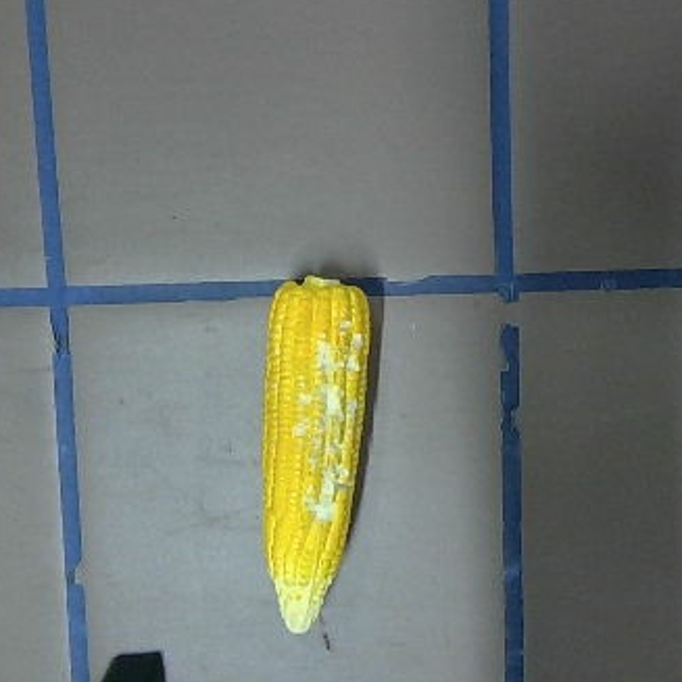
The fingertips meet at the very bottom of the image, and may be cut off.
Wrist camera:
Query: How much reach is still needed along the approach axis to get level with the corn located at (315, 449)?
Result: The gripper's remaining advance to be level with the corn located at (315, 449) is 30.5 cm.
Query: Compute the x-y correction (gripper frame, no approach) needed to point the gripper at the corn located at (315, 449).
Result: To center the corn located at (315, 449) on the tool axis, the gripper moves 4.5 cm to the left and 3.8 cm down.
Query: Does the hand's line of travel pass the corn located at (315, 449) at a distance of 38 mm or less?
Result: no
